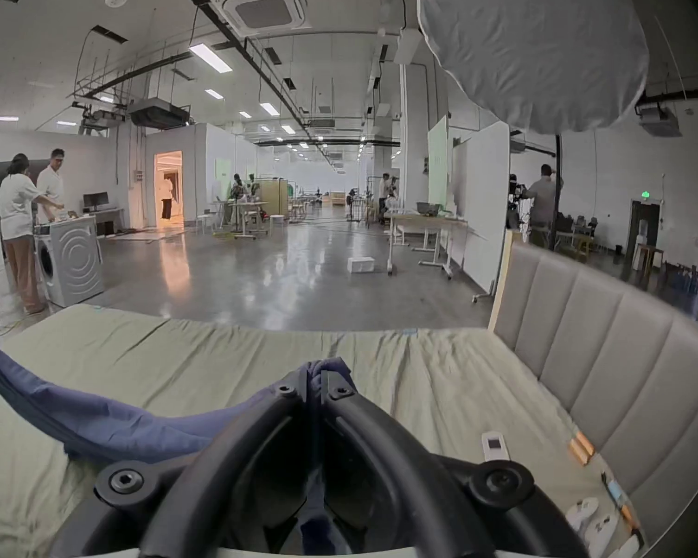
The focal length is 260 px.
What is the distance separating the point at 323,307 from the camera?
2.279 m

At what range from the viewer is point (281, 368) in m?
0.703

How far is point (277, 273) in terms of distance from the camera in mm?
3092

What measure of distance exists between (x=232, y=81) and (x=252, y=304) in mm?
6778

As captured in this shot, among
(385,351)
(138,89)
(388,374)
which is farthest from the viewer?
(138,89)

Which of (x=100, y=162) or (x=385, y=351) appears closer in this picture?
(x=385, y=351)

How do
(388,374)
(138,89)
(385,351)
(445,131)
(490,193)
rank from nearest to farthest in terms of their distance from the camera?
(388,374) < (385,351) < (490,193) < (445,131) < (138,89)

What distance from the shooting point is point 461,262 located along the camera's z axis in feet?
10.821

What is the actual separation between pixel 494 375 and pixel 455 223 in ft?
8.693

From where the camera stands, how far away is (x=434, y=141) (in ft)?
12.248

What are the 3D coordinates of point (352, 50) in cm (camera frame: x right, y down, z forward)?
(30.2, -584.0, 506.2)

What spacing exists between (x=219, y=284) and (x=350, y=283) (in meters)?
1.445

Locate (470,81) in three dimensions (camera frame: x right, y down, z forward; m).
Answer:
(0.485, -0.722, 0.742)

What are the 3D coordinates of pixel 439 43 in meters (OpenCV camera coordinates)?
(0.366, -0.835, 0.664)

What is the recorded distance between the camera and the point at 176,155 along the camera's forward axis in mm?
5743

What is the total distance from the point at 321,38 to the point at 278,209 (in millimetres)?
4694

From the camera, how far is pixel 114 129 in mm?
4430

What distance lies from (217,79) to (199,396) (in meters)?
7.986

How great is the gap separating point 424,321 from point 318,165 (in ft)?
20.325

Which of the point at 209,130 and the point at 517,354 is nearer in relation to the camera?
the point at 517,354

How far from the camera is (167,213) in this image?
6.110 m

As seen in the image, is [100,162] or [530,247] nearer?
[530,247]

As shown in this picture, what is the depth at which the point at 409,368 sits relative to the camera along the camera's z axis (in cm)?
73.3
